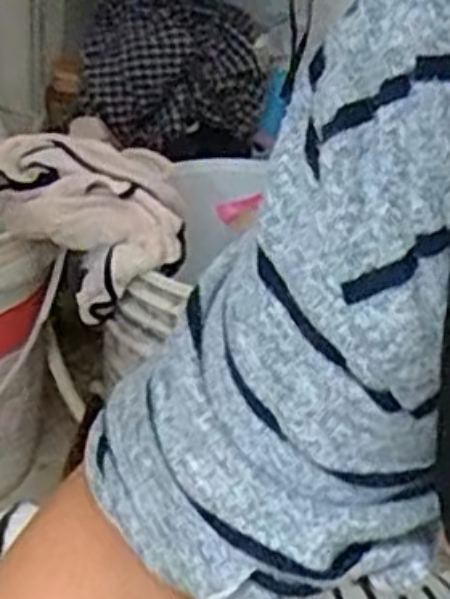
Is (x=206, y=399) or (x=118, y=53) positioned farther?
(x=118, y=53)

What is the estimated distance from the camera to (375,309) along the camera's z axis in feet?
0.837

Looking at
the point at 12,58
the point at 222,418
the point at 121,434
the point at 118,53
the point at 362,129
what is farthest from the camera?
the point at 12,58

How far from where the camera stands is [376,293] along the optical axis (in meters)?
0.254

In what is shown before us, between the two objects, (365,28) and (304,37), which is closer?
(365,28)

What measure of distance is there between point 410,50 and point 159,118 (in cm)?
89.4

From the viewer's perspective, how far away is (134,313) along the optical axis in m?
0.860

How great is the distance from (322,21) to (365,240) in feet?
3.022

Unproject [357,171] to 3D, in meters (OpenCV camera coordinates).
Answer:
(0.035, -0.034, 0.249)

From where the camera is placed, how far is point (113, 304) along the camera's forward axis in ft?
2.811

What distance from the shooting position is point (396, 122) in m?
0.240

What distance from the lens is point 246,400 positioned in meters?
0.301

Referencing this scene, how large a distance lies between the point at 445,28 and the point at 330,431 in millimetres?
124

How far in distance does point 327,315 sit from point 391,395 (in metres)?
0.029

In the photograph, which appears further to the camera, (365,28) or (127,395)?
(127,395)

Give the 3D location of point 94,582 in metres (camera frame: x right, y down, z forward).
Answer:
(-0.045, 0.095, 0.334)

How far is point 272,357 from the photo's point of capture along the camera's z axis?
0.930 ft

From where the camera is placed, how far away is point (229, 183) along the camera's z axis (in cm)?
100.8

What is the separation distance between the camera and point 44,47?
1.165 m

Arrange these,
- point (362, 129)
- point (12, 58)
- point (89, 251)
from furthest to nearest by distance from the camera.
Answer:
point (12, 58) → point (89, 251) → point (362, 129)

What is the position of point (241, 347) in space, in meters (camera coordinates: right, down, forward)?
(0.005, 0.015, 0.300)

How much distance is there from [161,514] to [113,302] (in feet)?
1.743

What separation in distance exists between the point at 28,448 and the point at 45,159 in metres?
0.381
